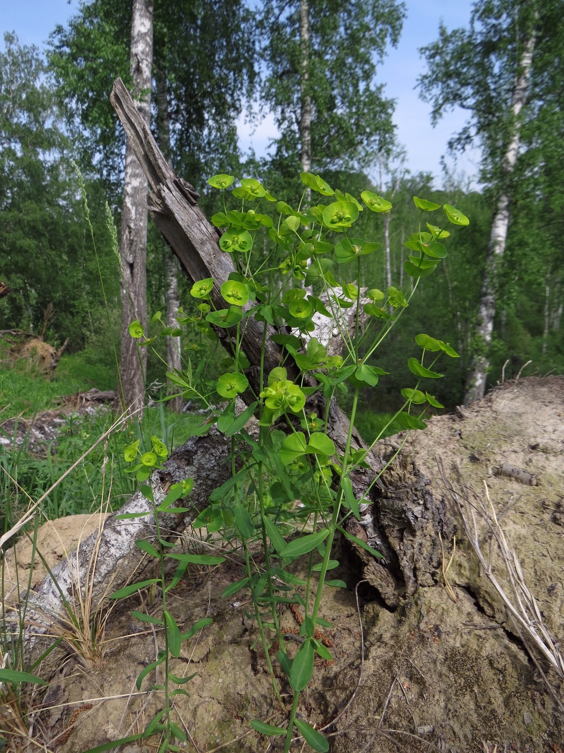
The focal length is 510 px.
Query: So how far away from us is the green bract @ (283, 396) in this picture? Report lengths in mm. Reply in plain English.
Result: The distance between the lens and the green bract @ (283, 396) is 384 millimeters.
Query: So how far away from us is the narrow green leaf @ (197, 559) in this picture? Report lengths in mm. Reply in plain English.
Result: The narrow green leaf @ (197, 559) lies at roughly 440 millimeters from the camera.
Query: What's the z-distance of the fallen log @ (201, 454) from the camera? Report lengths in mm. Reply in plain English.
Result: The fallen log @ (201, 454) has a depth from the camera of 584 millimeters.
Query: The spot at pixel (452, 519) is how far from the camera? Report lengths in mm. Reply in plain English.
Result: The spot at pixel (452, 519) sits 548 millimeters from the camera.
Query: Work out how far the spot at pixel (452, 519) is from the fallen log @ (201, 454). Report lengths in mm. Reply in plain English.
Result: The segment joining the spot at pixel (452, 519) and the fallen log @ (201, 454) has a length of 284 millimeters.
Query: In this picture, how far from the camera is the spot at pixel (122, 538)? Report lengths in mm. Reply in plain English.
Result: Seen from the camera, the spot at pixel (122, 538) lies at a depth of 571 millimeters.
